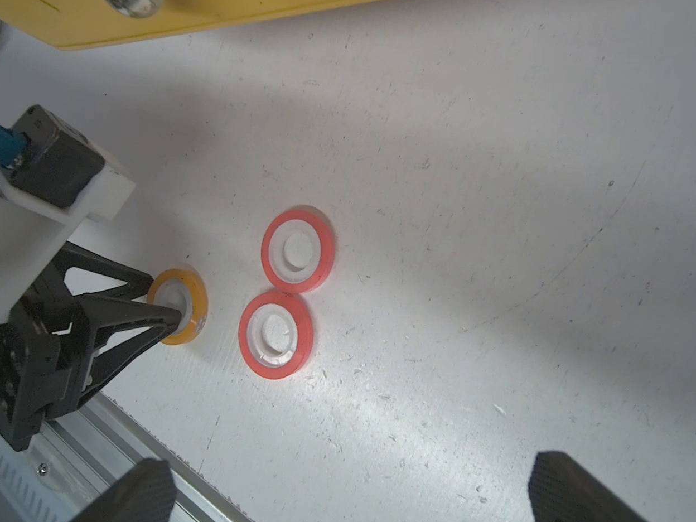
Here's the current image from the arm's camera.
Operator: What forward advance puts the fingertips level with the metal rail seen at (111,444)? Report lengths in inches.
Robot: That'd be 5.4 inches.
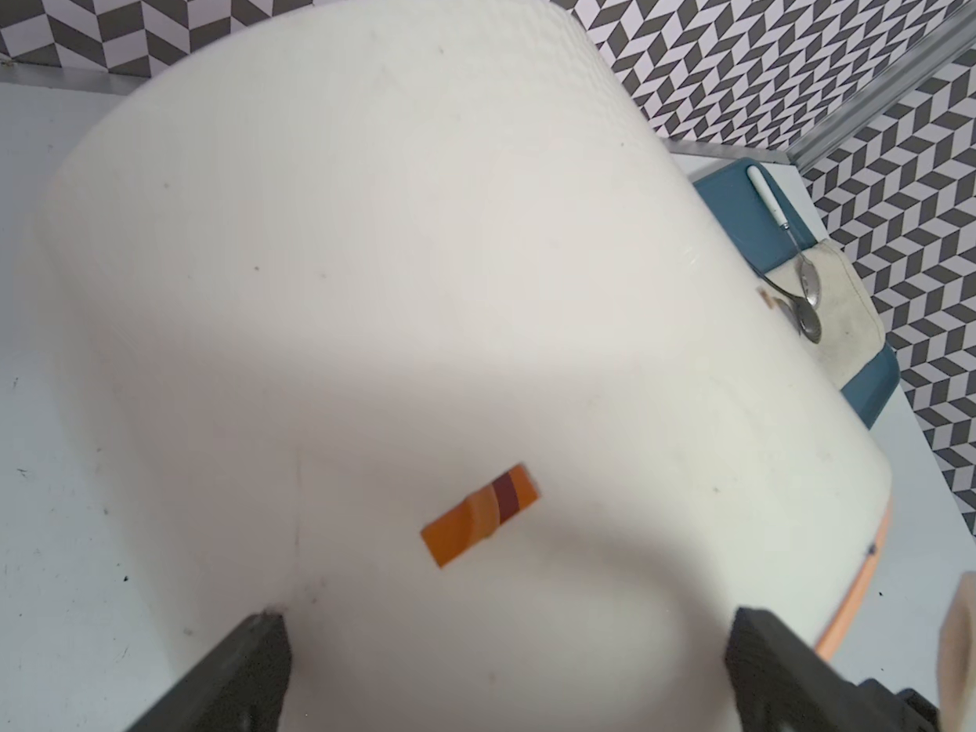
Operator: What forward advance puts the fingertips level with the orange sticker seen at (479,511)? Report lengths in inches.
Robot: That'd be 0.4 inches.
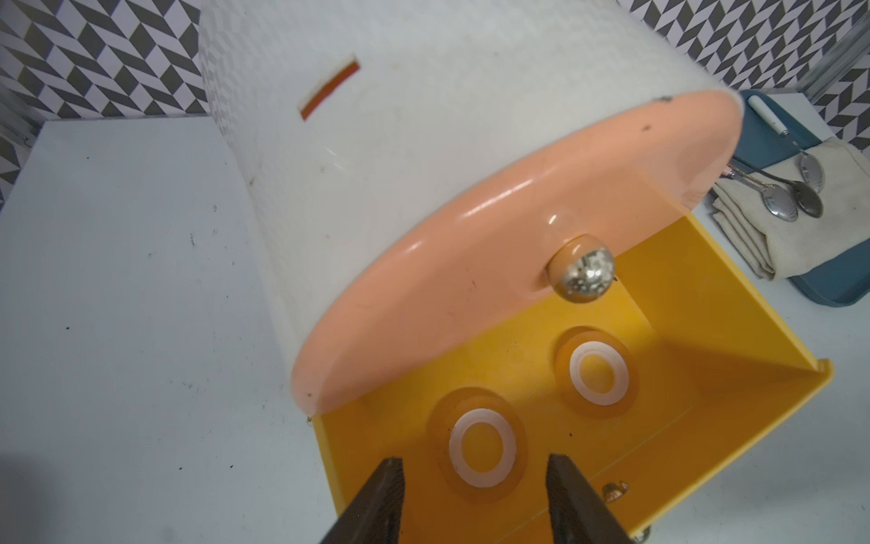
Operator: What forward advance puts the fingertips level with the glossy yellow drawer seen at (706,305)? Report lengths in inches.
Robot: That'd be 4.0 inches.
